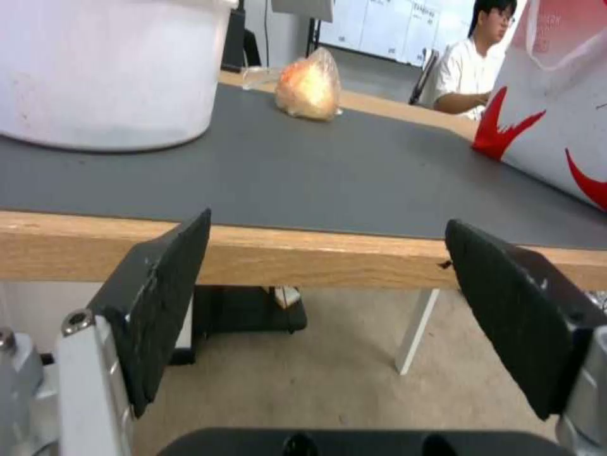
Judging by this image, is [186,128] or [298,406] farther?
[298,406]

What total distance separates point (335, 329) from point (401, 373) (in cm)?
29.4

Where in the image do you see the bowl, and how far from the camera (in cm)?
[108,69], 19.7 cm

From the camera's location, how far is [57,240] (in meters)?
0.160

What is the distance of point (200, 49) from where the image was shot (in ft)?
0.770

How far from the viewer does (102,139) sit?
215 millimetres

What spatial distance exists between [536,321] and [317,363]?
1151 millimetres

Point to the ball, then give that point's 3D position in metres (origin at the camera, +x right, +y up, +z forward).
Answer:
(308, 86), at (0.008, 0.150, 0.427)

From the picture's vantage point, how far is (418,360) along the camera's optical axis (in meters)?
1.295

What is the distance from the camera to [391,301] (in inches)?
61.19

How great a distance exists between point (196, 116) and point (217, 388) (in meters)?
0.902

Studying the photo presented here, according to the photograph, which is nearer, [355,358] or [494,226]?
[494,226]

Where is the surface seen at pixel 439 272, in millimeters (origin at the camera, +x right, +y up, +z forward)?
(102, -24, 228)

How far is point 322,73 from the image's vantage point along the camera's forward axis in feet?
1.436

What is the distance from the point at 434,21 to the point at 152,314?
3453mm

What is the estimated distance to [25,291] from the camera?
0.851 m

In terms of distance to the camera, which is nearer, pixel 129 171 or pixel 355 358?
pixel 129 171

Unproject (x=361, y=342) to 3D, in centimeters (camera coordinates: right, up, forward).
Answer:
(25.0, -36.0, 130.2)

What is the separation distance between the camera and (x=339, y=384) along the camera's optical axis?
112.1 centimetres
